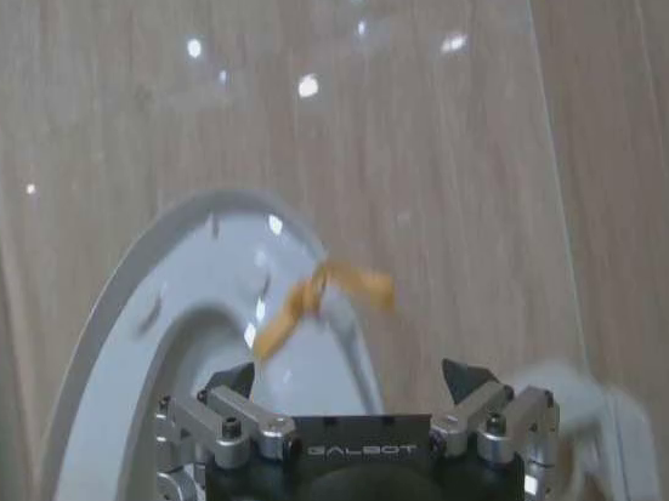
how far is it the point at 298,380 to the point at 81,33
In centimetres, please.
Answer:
74.8cm.
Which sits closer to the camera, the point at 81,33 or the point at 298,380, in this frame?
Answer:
The point at 298,380.
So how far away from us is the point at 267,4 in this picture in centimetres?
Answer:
71.6cm.
